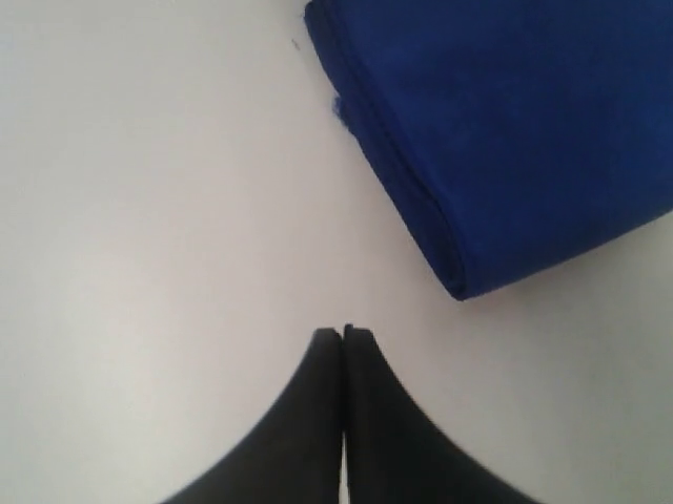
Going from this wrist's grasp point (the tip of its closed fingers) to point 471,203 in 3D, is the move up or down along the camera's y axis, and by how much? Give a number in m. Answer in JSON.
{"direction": "up", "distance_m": 0.042}

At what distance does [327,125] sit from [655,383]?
0.612 ft

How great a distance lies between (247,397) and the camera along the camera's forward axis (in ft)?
0.72

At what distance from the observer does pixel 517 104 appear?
0.23 m

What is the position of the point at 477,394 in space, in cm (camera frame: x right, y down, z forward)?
(6.2, 7.2, 22.7)

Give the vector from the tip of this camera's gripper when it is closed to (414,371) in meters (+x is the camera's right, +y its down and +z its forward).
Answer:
(0.033, 0.030, 0.107)

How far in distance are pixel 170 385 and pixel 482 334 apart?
0.14 metres

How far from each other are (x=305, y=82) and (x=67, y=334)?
0.15 meters

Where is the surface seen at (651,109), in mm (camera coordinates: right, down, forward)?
(141, -53, 233)

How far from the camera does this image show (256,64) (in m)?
0.24

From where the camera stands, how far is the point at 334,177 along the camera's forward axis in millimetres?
236

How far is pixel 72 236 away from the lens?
0.741 feet

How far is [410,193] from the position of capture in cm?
21.8

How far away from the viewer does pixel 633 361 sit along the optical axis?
23.2 cm

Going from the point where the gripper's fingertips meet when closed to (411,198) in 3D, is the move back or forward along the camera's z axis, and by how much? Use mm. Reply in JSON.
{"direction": "forward", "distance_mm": 99}

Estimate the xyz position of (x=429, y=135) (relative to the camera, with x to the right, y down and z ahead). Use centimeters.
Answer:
(4.0, -3.9, 21.8)

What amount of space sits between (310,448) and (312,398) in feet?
0.05

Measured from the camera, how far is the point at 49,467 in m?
0.21

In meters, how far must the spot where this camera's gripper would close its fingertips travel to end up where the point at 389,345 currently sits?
0.11

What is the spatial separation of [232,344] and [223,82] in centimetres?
11.9

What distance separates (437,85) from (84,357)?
7.49 inches

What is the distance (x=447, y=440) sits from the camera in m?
0.07
